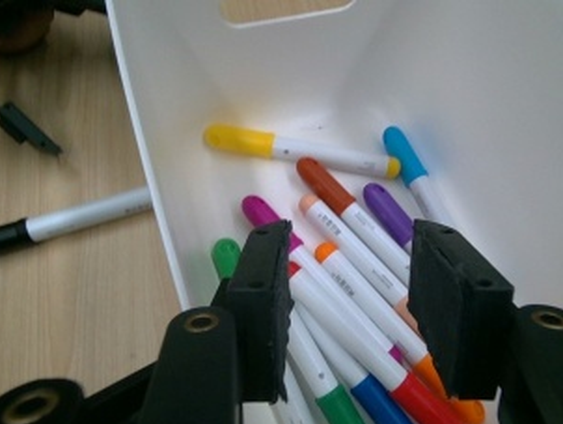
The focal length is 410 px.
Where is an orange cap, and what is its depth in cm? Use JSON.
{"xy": [323, 183], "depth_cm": 26.4}
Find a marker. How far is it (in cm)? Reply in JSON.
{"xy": [233, 139], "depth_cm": 27.6}
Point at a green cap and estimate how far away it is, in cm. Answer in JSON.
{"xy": [338, 406], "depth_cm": 21.1}
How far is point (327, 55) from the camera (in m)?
0.267
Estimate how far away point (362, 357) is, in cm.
22.1
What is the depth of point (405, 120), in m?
0.297
